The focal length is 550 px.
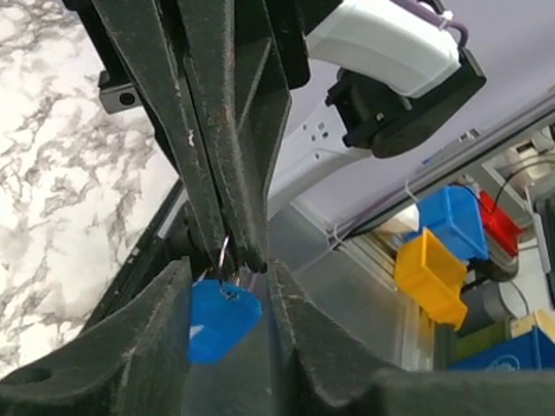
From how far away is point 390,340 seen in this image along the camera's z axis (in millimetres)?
1007

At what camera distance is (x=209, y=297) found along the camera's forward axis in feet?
0.476

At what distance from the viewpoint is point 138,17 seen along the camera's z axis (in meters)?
0.143

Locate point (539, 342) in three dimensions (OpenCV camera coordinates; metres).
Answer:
(1.110, 0.574, 2.358)

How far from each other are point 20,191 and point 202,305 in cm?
57.4

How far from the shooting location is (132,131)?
0.815 meters

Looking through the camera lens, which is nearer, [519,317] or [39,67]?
[39,67]

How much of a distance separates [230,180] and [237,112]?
0.025 metres

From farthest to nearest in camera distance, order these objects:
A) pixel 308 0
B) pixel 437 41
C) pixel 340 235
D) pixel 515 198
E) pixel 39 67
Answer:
pixel 340 235 → pixel 515 198 → pixel 39 67 → pixel 437 41 → pixel 308 0

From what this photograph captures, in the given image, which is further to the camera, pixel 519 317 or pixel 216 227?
pixel 519 317

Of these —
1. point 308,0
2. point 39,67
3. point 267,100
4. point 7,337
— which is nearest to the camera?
point 267,100

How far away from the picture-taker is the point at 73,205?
26.82 inches

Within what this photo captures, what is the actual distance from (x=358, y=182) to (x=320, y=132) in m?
0.440

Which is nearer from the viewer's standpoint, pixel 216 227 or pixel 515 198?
pixel 216 227

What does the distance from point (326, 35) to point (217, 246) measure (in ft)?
0.793

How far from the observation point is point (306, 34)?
0.316 metres

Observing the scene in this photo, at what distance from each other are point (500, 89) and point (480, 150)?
95 millimetres

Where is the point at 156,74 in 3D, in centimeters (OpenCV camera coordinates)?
(-3.2, -3.5, 14.3)

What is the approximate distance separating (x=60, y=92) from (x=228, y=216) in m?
0.698

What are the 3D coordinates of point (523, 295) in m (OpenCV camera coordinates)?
(1.268, 0.453, 2.863)

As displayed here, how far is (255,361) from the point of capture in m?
0.768

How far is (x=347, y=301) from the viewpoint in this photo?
98.0 cm

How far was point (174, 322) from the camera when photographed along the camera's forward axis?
11.4 centimetres
